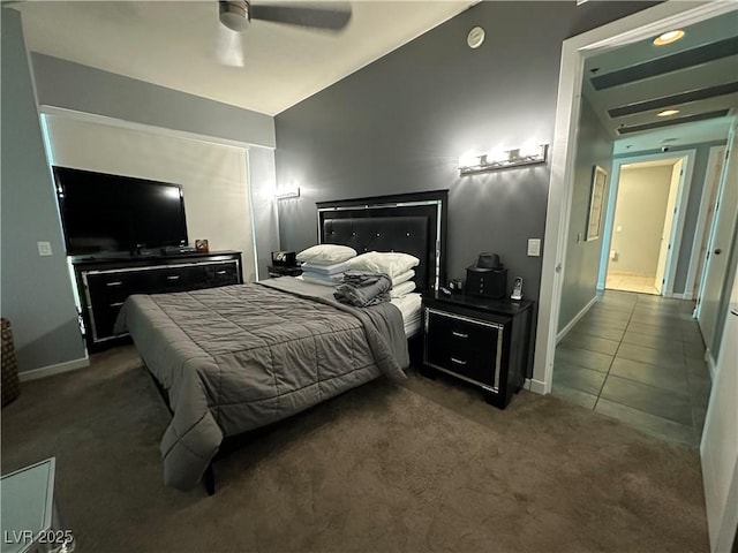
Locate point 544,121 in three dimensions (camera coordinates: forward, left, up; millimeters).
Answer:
(2178, -1282, 1131)

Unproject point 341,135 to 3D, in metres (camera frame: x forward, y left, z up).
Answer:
(3.73, 0.34, 1.76)

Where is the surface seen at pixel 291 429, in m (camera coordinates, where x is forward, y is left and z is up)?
(1.99, 0.52, -1.02)

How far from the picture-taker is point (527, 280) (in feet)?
7.84

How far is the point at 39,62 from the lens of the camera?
300cm

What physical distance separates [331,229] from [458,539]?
130 inches

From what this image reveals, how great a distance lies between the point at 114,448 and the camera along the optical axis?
1834mm

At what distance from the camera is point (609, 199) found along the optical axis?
5.71 metres

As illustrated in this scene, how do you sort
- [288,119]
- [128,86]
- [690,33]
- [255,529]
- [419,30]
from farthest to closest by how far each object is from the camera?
[288,119] > [128,86] > [419,30] > [690,33] > [255,529]

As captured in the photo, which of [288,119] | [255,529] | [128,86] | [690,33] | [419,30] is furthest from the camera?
[288,119]

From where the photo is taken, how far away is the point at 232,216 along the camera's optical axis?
459 cm

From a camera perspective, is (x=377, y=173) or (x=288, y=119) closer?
(x=377, y=173)

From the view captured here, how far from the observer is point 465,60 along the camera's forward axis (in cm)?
253

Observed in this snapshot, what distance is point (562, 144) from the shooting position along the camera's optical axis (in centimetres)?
210

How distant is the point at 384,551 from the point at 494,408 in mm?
1281

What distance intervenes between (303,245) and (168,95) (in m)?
2.51

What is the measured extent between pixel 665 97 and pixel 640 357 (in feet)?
9.10

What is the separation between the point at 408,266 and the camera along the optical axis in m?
2.83

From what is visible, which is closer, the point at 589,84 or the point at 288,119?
the point at 589,84

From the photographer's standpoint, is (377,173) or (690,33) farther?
(377,173)

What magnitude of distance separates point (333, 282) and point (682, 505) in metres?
2.66

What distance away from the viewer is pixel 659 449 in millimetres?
1778

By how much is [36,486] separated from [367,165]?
11.1 ft
